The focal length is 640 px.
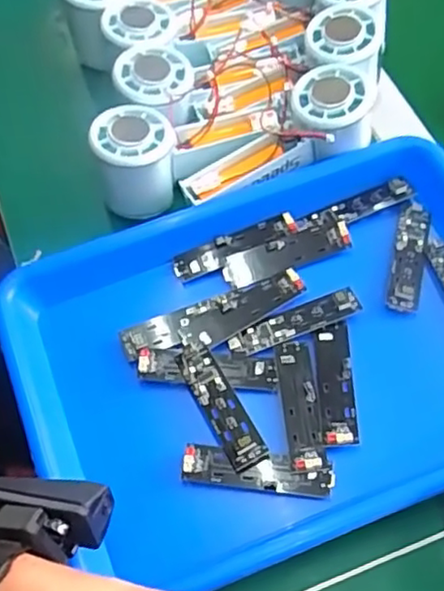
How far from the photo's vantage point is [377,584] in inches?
14.31

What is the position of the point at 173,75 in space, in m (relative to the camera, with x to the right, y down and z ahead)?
(-0.034, -0.158, 0.513)

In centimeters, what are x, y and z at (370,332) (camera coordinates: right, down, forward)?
(10.0, 2.5, 42.8)

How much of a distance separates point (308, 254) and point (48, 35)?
362mm

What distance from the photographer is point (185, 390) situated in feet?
1.360

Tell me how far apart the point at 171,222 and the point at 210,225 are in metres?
0.028

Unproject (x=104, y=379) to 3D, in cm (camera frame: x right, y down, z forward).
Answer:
(-7.8, 5.7, 42.6)

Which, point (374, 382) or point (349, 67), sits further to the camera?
point (349, 67)

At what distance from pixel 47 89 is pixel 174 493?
0.430 m

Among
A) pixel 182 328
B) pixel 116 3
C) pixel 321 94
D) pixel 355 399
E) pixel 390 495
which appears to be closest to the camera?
pixel 390 495

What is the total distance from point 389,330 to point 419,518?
0.129 meters

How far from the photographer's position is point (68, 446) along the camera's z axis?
394 mm

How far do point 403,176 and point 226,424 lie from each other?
0.235m

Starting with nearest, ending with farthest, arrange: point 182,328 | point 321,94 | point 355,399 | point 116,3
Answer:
point 355,399 < point 182,328 < point 321,94 < point 116,3

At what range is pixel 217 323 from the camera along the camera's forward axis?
44.0cm

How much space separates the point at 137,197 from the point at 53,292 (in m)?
0.095

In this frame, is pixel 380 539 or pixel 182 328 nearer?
pixel 380 539

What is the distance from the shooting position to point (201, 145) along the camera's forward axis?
50.6 centimetres

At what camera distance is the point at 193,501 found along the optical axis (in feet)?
1.232

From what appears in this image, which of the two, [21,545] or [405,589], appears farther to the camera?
[405,589]

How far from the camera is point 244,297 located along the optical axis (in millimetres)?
450

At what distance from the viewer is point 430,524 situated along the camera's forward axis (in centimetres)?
35.7

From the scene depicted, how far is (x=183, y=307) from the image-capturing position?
452mm
